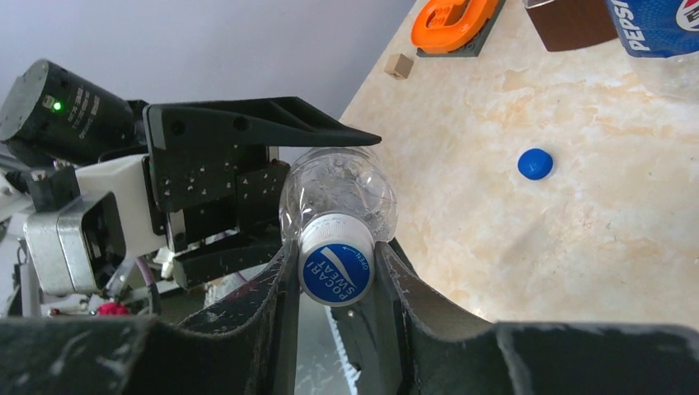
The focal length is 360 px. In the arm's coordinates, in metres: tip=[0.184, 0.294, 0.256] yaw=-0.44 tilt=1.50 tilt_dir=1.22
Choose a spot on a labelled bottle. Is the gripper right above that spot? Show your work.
Labelled bottle: at (321, 199)
Spot straight below the gripper: (340, 249)
Error right in the image ≈ -0.007 m
Error up in the image ≈ 0.027 m
Image right, in the arm's axes = (cos(yaw), sin(yaw)) = (cos(-0.44), sin(-0.44)) = (0.905, -0.426)
Image up, in the arm's axes = (-sin(yaw), cos(yaw)) = (0.426, 0.905)
Move = error right × image right + error up × image up = -0.007 × (0.905, -0.426) + 0.027 × (0.426, 0.905) = (0.005, 0.027) m
Target = tip + move = (0.184, 0.294) + (0.005, 0.027) = (0.189, 0.321) m
Length of the move = √(0.005² + 0.027²) = 0.027 m
Lined up (within 0.02 m)? 0.027 ≥ 0.02, so no
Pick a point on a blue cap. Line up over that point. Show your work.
Blue cap: at (535, 164)
Spot straight below the gripper: (340, 249)
Error right in the image ≈ 0.020 m
Error up in the image ≈ 0.155 m
Image right, in the arm's axes = (cos(yaw), sin(yaw)) = (cos(-0.44), sin(-0.44)) = (0.905, -0.426)
Image up, in the arm's axes = (-sin(yaw), cos(yaw)) = (0.426, 0.905)
Move = error right × image right + error up × image up = 0.020 × (0.905, -0.426) + 0.155 × (0.426, 0.905) = (0.084, 0.132) m
Target = tip + move = (0.184, 0.294) + (0.084, 0.132) = (0.268, 0.426) m
Length of the move = √(0.084² + 0.132²) = 0.156 m
Lined up before the move (within 0.02 m)? 0.156 ≥ 0.02, so no
